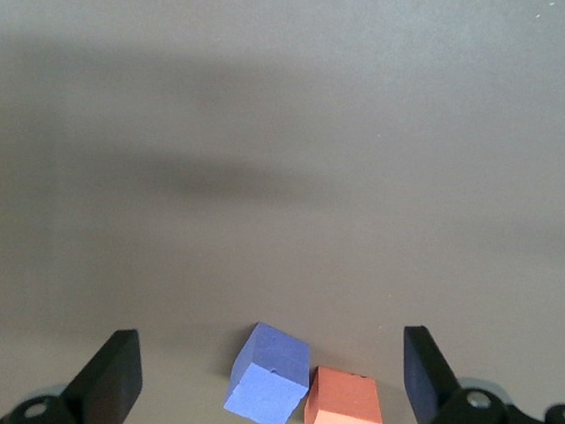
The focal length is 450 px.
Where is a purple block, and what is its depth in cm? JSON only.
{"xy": [270, 375], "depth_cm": 39.7}
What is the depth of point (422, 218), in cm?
41.2
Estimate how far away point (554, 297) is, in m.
0.434
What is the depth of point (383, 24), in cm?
36.4
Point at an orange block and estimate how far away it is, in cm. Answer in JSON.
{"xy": [342, 408], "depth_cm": 41.8}
